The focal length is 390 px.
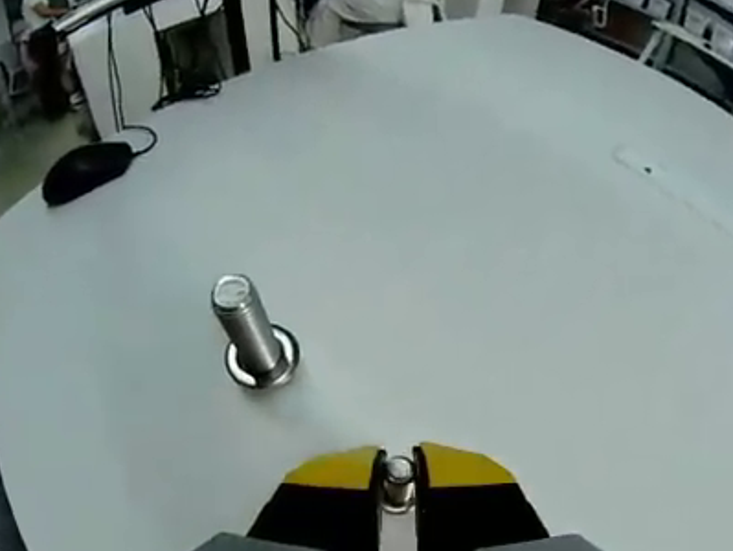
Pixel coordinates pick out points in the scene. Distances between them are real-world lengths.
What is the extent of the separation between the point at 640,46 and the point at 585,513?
5795 mm

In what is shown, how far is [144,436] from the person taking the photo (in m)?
0.168

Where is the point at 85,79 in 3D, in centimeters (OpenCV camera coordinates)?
(-137.1, -93.7, 133.0)

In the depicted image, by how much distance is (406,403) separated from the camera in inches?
7.18

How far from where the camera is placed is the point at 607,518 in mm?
133

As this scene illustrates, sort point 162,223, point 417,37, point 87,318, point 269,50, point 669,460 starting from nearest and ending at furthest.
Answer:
point 669,460, point 87,318, point 162,223, point 417,37, point 269,50

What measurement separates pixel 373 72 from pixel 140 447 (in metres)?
0.478

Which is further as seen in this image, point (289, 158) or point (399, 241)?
point (289, 158)

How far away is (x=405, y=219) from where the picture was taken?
26.7 cm

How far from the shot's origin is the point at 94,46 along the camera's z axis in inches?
49.89

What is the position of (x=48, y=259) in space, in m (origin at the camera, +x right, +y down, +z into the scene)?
(-0.280, -0.013, 0.256)

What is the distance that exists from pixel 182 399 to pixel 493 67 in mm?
555

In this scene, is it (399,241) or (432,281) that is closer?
(432,281)

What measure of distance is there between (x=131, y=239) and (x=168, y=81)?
79.95 inches

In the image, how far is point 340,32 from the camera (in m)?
1.973

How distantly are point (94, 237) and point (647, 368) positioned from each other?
416 mm

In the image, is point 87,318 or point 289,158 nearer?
point 87,318

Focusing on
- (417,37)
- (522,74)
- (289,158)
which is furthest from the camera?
(417,37)

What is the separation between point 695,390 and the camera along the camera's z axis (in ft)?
0.553

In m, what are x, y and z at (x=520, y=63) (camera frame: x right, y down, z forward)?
(0.238, -0.334, 0.508)

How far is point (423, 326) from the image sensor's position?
211 mm

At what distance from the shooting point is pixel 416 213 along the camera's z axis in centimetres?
27.1

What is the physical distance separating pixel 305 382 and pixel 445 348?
7.5 centimetres
